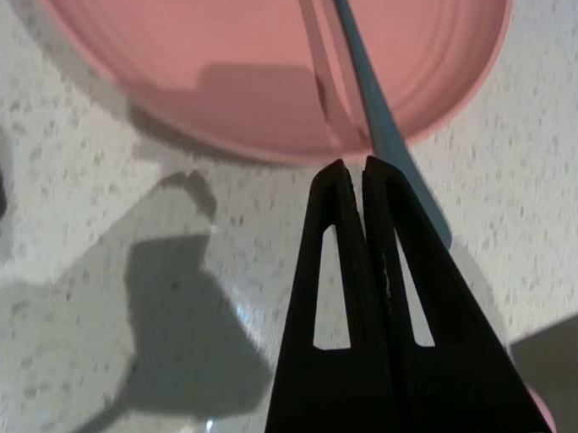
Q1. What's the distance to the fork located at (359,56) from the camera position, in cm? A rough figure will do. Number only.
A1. 22

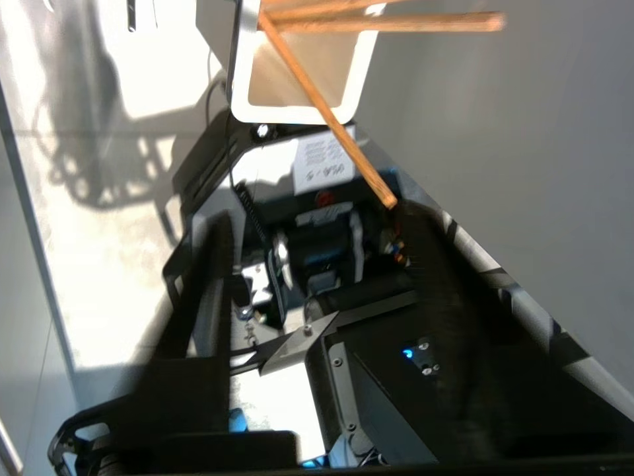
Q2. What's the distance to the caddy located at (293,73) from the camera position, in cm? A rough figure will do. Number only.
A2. 26

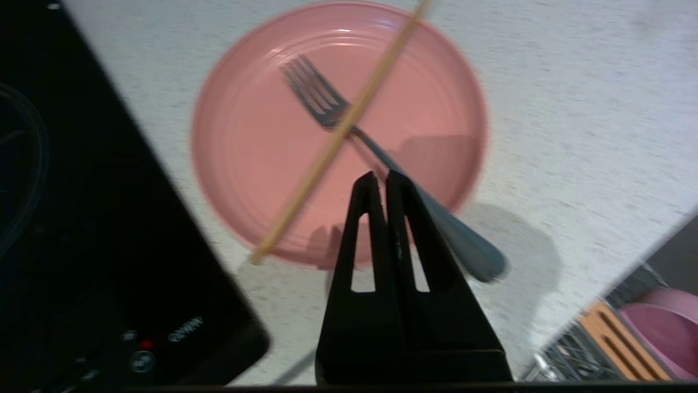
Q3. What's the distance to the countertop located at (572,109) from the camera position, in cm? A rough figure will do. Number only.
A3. 26

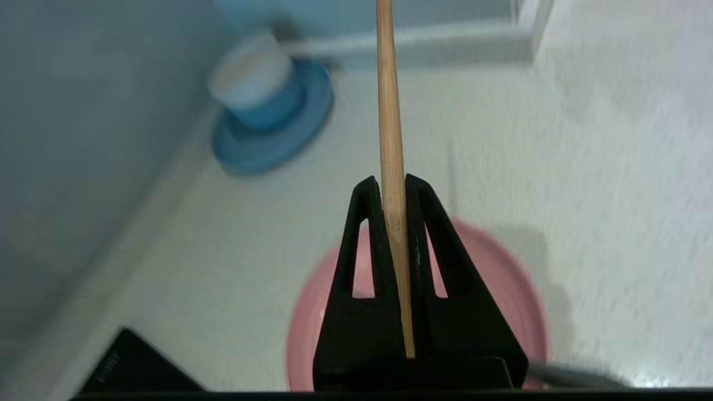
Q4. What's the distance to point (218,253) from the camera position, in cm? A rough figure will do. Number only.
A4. 40

